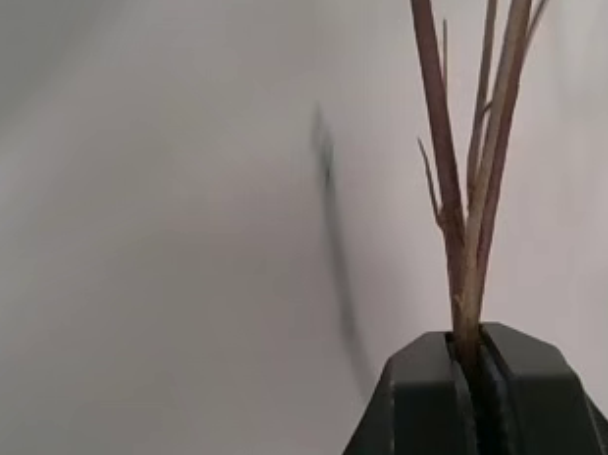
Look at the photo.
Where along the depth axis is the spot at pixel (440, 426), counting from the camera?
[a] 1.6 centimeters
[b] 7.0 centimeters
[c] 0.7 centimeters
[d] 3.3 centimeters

[b]

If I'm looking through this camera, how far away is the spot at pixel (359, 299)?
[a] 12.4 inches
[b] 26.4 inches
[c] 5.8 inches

[c]

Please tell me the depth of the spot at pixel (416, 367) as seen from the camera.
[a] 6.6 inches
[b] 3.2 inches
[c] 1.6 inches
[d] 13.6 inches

[b]

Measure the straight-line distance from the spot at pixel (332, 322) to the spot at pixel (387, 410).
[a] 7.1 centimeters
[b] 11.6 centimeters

[a]

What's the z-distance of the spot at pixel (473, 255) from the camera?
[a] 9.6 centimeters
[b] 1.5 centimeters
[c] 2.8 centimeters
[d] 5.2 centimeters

[a]

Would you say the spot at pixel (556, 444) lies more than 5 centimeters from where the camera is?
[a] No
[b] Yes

[b]

